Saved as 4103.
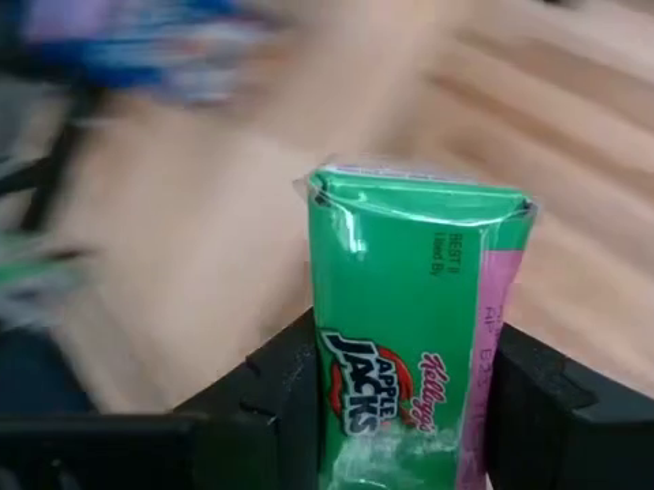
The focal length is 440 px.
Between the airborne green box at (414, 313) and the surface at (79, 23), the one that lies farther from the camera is the surface at (79, 23).
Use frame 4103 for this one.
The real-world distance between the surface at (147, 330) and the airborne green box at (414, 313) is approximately 327 mm.
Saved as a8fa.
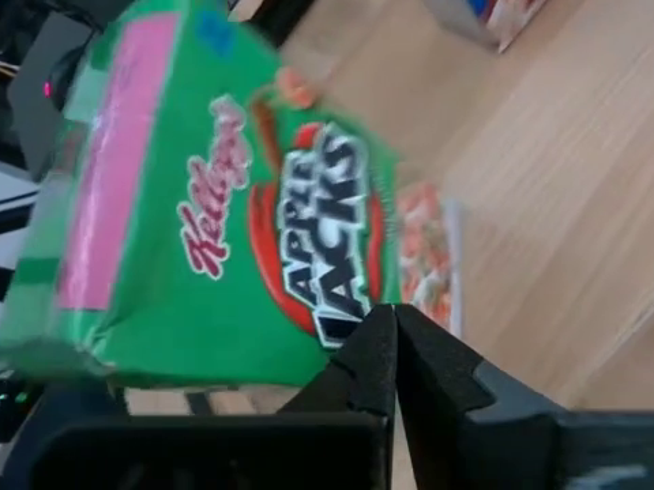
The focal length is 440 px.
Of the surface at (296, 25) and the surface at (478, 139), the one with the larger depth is the surface at (296, 25).
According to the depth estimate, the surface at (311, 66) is 522 mm from the camera.
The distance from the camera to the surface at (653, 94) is 136 mm.
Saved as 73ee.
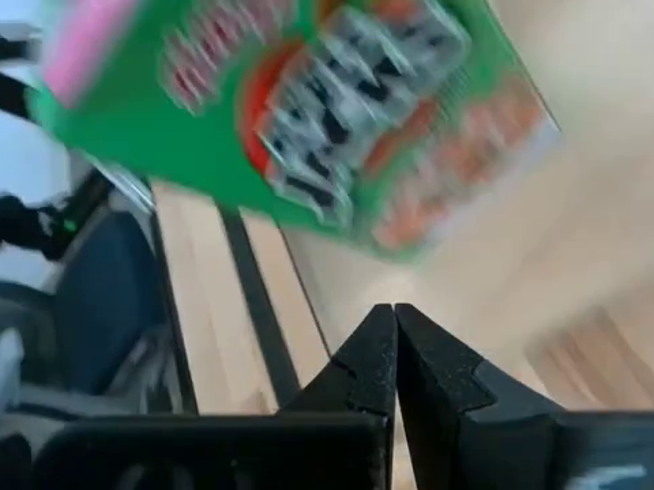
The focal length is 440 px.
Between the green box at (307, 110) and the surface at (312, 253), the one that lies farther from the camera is the surface at (312, 253).
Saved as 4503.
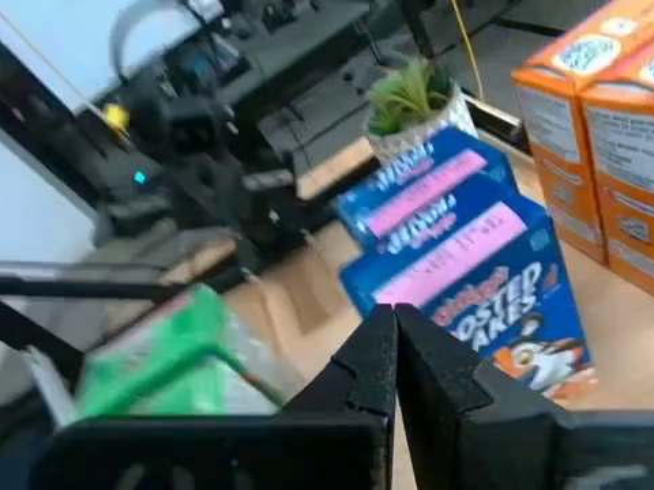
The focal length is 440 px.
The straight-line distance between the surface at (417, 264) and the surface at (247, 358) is 97 mm.
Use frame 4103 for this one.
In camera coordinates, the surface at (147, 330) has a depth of 355 mm.
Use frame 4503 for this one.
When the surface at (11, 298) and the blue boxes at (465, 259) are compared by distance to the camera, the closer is the blue boxes at (465, 259).
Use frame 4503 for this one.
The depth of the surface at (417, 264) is 153 mm.
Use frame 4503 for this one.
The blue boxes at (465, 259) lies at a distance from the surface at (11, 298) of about 678 mm.
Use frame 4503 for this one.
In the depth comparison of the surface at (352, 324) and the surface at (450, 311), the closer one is the surface at (450, 311).
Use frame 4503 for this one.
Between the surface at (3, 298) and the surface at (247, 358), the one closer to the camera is the surface at (247, 358).
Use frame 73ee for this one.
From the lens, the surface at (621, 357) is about 125 mm away.
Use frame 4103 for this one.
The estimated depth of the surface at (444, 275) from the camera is 70 mm.
